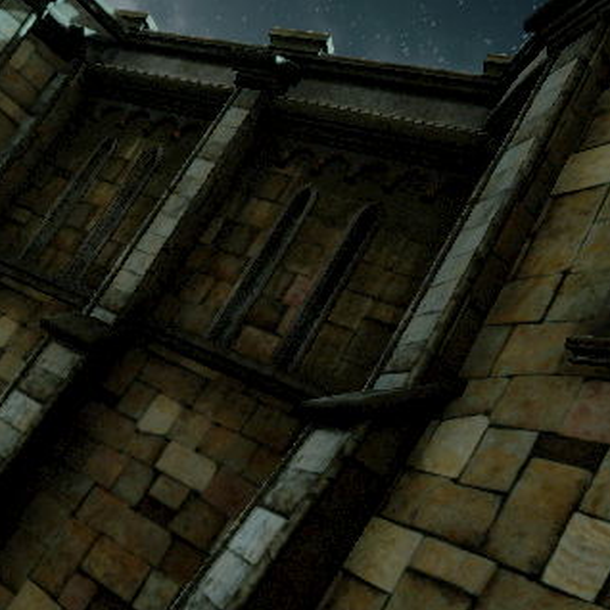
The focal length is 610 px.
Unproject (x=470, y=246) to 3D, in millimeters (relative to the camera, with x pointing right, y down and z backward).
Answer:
(1337, -424, -5413)

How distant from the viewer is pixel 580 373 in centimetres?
408

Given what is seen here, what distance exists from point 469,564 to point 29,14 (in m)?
10.4

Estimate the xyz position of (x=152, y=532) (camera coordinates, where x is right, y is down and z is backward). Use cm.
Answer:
(-167, 248, -624)

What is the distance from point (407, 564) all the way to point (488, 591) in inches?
23.9

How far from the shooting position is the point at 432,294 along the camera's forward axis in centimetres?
542

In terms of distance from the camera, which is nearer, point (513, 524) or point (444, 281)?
point (513, 524)

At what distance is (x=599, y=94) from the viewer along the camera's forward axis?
6.00 meters

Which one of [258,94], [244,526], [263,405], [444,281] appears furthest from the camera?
[258,94]

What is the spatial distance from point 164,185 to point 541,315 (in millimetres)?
6235

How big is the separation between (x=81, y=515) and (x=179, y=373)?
2.05 m

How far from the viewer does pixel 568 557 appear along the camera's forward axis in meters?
3.28

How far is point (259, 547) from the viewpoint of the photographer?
4103mm

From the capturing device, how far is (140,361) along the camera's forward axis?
7.65 meters

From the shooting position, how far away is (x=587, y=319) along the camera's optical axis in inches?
171

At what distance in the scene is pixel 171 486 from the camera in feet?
21.4

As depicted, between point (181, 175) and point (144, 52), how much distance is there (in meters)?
3.40

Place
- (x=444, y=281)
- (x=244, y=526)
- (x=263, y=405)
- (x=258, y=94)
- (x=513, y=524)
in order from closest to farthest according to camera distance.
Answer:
(x=513, y=524), (x=244, y=526), (x=444, y=281), (x=263, y=405), (x=258, y=94)

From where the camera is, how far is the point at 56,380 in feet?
23.0

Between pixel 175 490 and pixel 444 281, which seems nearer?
pixel 444 281

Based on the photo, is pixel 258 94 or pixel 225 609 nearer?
pixel 225 609

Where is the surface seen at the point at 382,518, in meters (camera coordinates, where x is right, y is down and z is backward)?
(0.55, 1.55, -4.29)

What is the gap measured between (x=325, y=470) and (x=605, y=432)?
172cm
